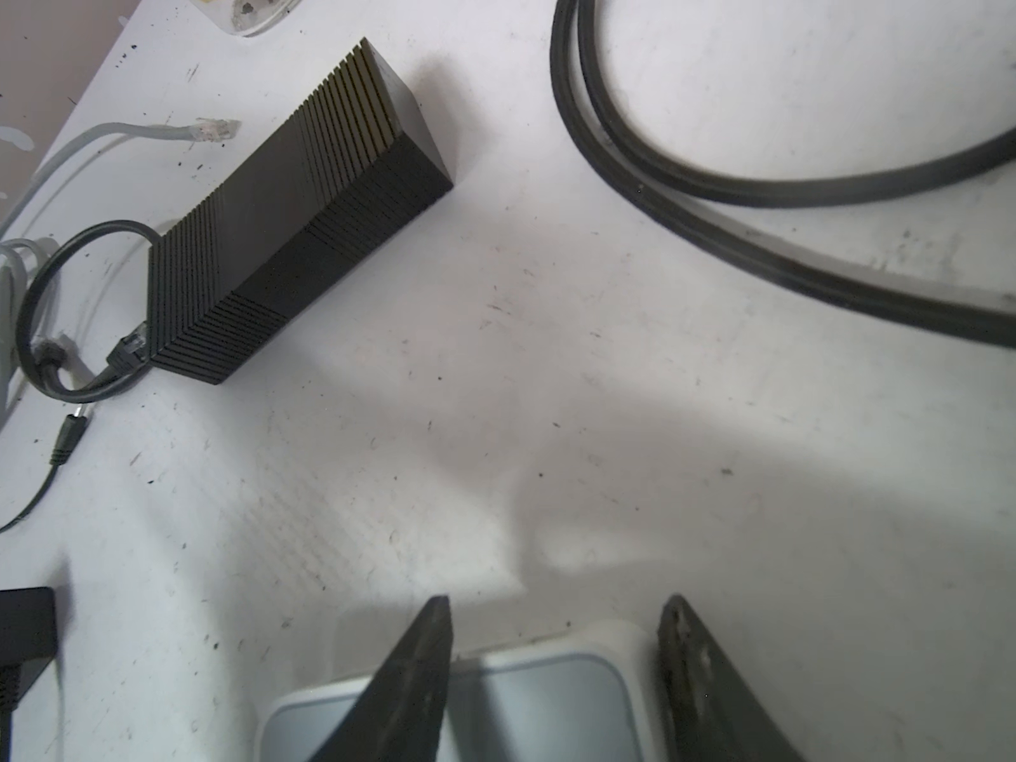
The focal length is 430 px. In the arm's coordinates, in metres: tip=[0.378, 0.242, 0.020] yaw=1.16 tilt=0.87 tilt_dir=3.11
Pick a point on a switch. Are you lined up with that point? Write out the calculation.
Switch: at (543, 699)
Going straight down, the gripper lands at: (578, 608)
Gap right in the image ~ 0.000 m
Gap up in the image ~ -0.013 m
Image right, in the arm's axes = (cos(yaw), sin(yaw)) = (cos(1.16), sin(1.16)) = (0.399, 0.917)
Image up, in the arm's axes = (-sin(yaw), cos(yaw)) = (-0.917, 0.399)
Move = gap right * image right + gap up * image up = 0.000 * (0.399, 0.917) + (-0.013) * (-0.917, 0.399) = (0.012, -0.005) m
New position = tip + move = (0.378, 0.242) + (0.012, -0.005) = (0.390, 0.237) m
Length of the move = sqrt(0.012**2 + (-0.005)**2) = 0.013 m
Lined up (within 0.02 m)? 0.013 < 0.02, so yes
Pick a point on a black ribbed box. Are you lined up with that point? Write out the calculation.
Black ribbed box: at (293, 218)
Going straight down, the gripper lands at: (578, 608)
Gap right in the image ~ -0.102 m
Gap up in the image ~ 0.120 m
Image right, in the arm's axes = (cos(yaw), sin(yaw)) = (cos(1.16), sin(1.16)) = (0.399, 0.917)
Image up, in the arm's axes = (-sin(yaw), cos(yaw)) = (-0.917, 0.399)
Move = gap right * image right + gap up * image up = -0.102 * (0.399, 0.917) + 0.120 * (-0.917, 0.399) = (-0.151, -0.046) m
New position = tip + move = (0.378, 0.242) + (-0.151, -0.046) = (0.227, 0.196) m
Length of the move = sqrt((-0.151)**2 + (-0.046)**2) = 0.158 m
Lined up (within 0.02 m)? 0.158 >= 0.02, so no
